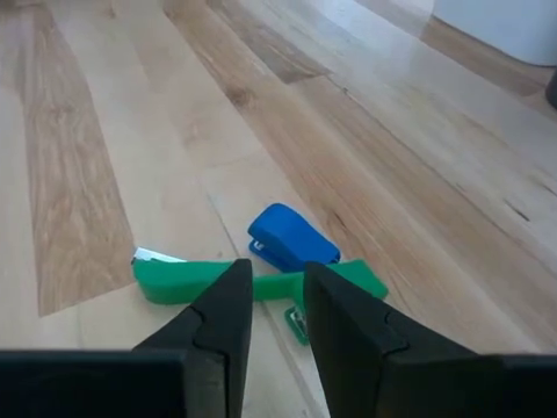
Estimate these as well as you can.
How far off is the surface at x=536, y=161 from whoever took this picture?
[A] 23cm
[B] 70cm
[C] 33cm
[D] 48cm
A
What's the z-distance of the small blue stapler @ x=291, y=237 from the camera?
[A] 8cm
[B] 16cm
B
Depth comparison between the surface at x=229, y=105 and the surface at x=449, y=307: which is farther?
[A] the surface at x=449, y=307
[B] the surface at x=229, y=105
B
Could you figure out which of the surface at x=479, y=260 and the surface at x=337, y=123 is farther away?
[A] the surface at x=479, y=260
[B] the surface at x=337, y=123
B
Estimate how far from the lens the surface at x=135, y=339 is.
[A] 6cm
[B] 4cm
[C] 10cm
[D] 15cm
D
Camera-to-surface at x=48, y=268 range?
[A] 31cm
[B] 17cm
B
